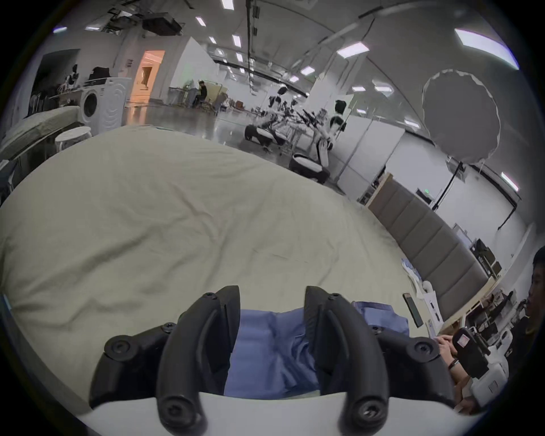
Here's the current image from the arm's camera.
Operator: Is point x=323, y=167 farther from the camera than point x=342, y=167, or is it the other way around?
Robot: Depth comparison of point x=323, y=167 and point x=342, y=167: the farther is point x=342, y=167.
Operator: Give an estimate of the distance between point x=320, y=255 and point x=207, y=96.
Robot: Taking depth into account, point x=320, y=255 and point x=207, y=96 are 25.9 feet apart.
Operator: Point x=186, y=254 is how far from the camera?
Robot: From the lens, point x=186, y=254 is about 0.9 feet away.
Operator: what is distance between point x=342, y=167 and point x=323, y=167
Robot: The estimated distance from point x=323, y=167 to point x=342, y=167 is 3.8 feet.
